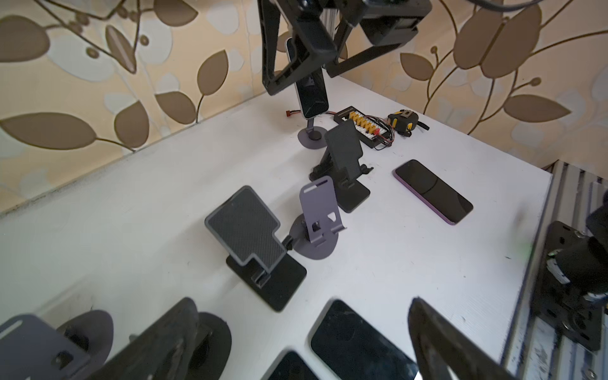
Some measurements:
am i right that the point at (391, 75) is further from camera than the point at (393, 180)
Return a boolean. True
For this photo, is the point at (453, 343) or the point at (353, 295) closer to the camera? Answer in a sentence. Of the point at (453, 343) and the point at (353, 295), the shallower in depth is the point at (453, 343).
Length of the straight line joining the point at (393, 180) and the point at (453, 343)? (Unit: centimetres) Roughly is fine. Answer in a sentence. The distance separating the point at (393, 180) and the point at (453, 343) is roughly 41 cm.
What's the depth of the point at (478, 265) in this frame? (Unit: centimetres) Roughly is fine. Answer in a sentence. The camera is separated from the point at (478, 265) by 34 cm.
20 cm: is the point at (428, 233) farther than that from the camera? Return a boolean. True
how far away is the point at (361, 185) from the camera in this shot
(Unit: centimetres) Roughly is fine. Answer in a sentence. The camera depth at the point at (361, 185) is 43 cm.
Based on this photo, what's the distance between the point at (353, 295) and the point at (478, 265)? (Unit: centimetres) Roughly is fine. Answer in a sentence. The direct distance between the point at (353, 295) and the point at (478, 265) works out to 21 cm.
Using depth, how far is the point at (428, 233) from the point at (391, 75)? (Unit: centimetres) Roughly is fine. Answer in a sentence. From the point at (428, 233) to the point at (391, 75) it is 52 cm.
